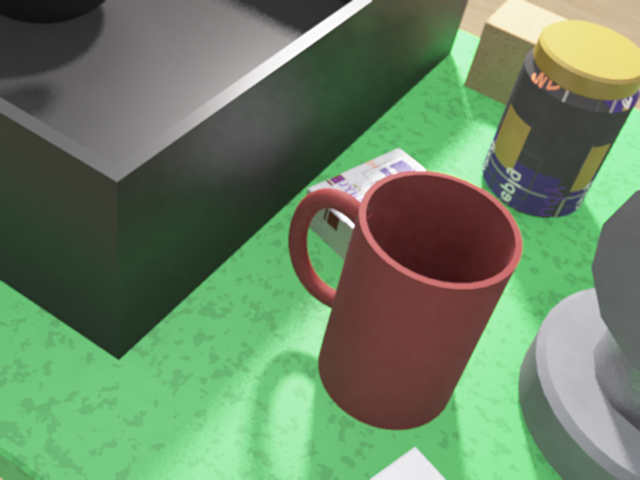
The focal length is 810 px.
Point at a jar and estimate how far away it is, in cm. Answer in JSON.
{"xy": [562, 118], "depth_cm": 47.9}
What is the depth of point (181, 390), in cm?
39.9
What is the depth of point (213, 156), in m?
0.384
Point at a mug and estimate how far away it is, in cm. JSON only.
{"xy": [397, 312], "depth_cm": 34.5}
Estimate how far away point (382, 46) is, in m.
0.515
